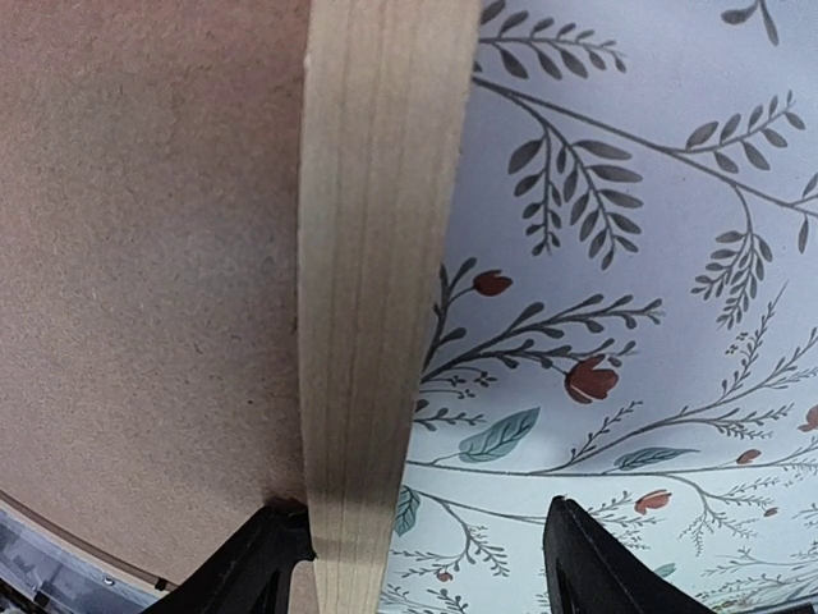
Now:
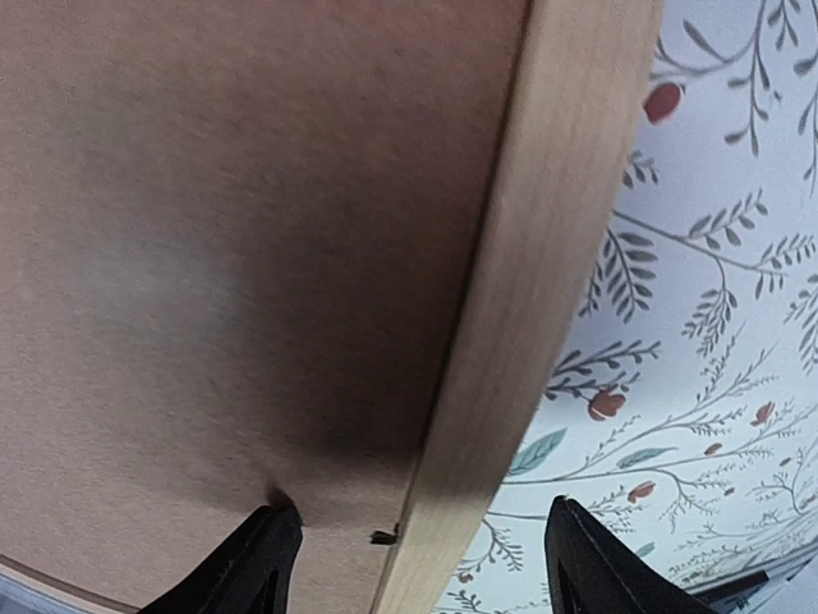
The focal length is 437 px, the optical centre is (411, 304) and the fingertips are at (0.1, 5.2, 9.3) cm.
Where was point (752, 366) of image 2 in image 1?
[799, 349]
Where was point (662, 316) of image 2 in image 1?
[660, 264]
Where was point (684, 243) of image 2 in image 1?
[681, 159]
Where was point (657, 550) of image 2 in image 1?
[679, 572]
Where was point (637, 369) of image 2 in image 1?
[630, 336]
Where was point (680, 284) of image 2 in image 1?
[682, 219]
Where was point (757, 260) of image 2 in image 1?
[796, 194]
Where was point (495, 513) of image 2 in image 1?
[464, 506]
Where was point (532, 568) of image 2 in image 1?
[521, 575]
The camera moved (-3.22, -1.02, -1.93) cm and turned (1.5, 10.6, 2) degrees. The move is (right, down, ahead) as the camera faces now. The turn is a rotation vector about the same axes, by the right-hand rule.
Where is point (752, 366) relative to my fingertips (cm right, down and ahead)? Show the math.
Same point in image 1: (799, 349)
Lens distortion: large, but it mostly cancels out here
Corrected for the turn = (799, 349) rotated by (-1.5, -10.6, -2) degrees = (676, 344)
Disparity in x = 676 − 752 = -76 px
Pixels from centre = 676 − 411 = 265 px
Depth = (focal length × move right − pixels from centre × move ahead) / disparity = (437 × (-3.22) − 265 × (-1.93)) / (-76) = (-1407.14 − (-511.45)) / (-76) = -895.69 / (-76) = 11.8 cm
Right of the camera ≈ 11.8 cm
Down from the camera ≈ 2.1 cm
Offset = (right, down, depth) − fingertips = (11.8, 2.1, 11.8) − (0.1, 5.2, 9.3) = (11.7, -3.1, 2.5) cm
Between the fingers? no
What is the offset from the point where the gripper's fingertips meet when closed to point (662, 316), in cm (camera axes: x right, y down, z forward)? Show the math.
Same point in image 1: (660, 264)
Lens distortion: too large to triangulate
Depth ≈ 10.0 cm
Right of the camera ≈ 6.5 cm
Down from the camera ≈ 0.3 cm
Offset = (right, down, depth) − fingertips = (6.5, 0.3, 10.0) − (0.1, 5.2, 9.3) = (6.4, -4.9, 0.7) cm
Between the fingers? no
